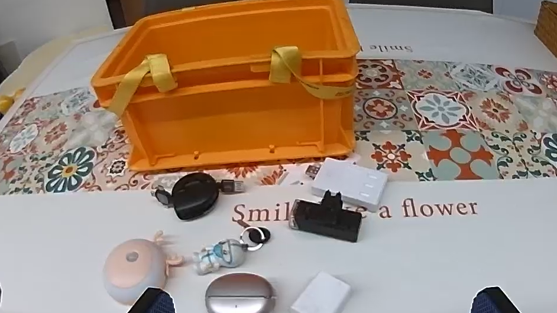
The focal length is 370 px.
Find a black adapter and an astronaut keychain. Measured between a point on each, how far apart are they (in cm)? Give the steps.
Black adapter: at (327, 219), depth ≈ 35.4 cm
Astronaut keychain: at (222, 255), depth ≈ 33.0 cm
Gap across the image ≈ 10.4 cm
Depth gap = 35.4 − 33.0 = 2.4 cm
Total distance = √(gap across the image² + depth gap²) = √(10.4² + 2.4²) = 10.7 cm
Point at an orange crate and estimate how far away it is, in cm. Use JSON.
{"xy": [234, 88], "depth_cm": 35.1}
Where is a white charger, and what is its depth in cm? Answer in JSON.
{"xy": [321, 302], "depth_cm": 30.0}
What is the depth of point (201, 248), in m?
0.36
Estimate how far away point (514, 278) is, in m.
0.33
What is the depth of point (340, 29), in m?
0.39
